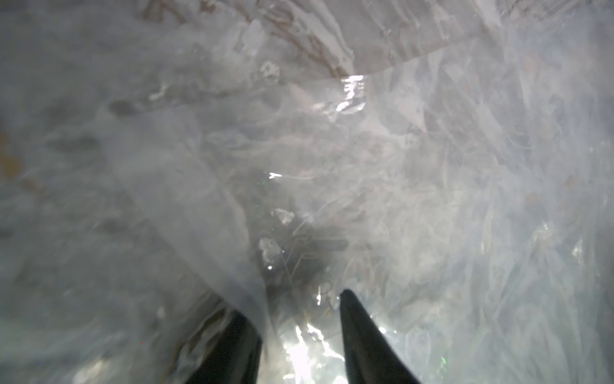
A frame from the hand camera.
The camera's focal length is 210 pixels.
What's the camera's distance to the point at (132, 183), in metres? Maybe 0.076 metres.
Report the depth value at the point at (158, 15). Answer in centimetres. Maybe 8.0 centimetres.
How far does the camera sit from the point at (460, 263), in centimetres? Depth: 13.7 centimetres.
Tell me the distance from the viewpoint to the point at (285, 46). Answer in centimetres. Roughly 9.8 centimetres.
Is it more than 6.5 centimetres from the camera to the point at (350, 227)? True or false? true
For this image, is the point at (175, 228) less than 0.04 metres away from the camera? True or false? false
